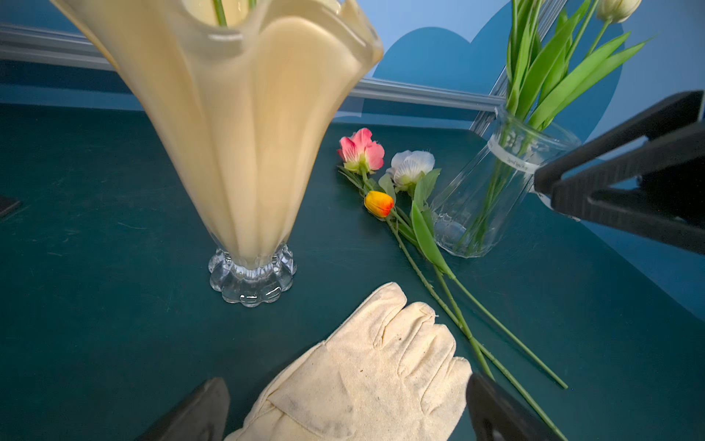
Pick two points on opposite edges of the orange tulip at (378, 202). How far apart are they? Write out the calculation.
Real span ≈ 4.1 cm
Edges: (366, 195), (390, 210)
Apparent span = √((390 - 366)² + (210 - 195)²) = 28 px
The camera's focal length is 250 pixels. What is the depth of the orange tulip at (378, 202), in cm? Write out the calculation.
Depth = focal length · real span / apparent span = 250 · 4.1 / 28 = 36.6 cm
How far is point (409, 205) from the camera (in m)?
0.41
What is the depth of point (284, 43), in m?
0.10
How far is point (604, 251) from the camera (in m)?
0.48
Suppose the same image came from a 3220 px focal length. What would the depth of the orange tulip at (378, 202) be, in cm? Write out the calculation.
Depth = focal length · real span / apparent span = 3220 · 4.1 / 28 = 471.5 cm
